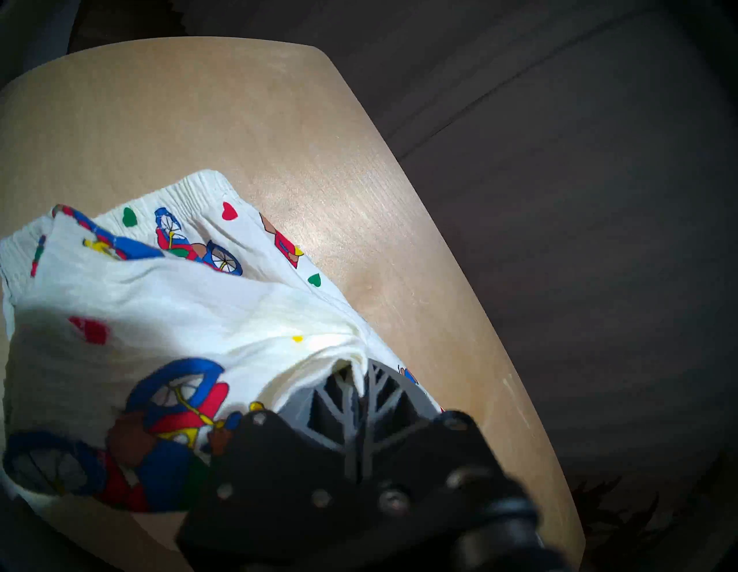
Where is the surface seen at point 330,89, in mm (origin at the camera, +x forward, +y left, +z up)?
(291, 38, 217)

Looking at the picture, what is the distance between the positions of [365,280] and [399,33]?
823 mm

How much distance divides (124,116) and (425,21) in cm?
82.9

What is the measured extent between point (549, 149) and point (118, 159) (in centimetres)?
84.1

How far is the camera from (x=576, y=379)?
2.930 feet

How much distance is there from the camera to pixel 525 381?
1014mm

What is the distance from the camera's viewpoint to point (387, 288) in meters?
0.25

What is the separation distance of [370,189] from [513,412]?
33.9 centimetres

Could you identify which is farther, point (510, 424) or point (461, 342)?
point (510, 424)

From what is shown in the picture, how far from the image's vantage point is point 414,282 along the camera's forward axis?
0.28m

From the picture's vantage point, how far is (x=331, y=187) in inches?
9.52

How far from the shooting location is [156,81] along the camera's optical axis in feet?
0.51

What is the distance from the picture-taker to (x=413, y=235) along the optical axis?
312 mm

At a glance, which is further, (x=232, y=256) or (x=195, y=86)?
(x=195, y=86)

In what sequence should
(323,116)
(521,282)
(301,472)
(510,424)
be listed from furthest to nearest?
1. (521,282)
2. (510,424)
3. (323,116)
4. (301,472)

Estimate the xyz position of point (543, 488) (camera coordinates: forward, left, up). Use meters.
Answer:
(0.366, -0.277, -0.316)

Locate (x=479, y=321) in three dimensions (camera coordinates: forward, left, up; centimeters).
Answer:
(36.1, -15.1, -4.8)

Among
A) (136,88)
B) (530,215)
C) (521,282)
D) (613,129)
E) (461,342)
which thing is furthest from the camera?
(521,282)

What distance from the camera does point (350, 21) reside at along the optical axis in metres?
0.71

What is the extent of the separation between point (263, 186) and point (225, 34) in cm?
129.7

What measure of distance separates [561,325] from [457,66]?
823mm

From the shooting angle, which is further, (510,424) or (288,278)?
(510,424)

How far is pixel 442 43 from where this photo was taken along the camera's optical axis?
25.26 inches
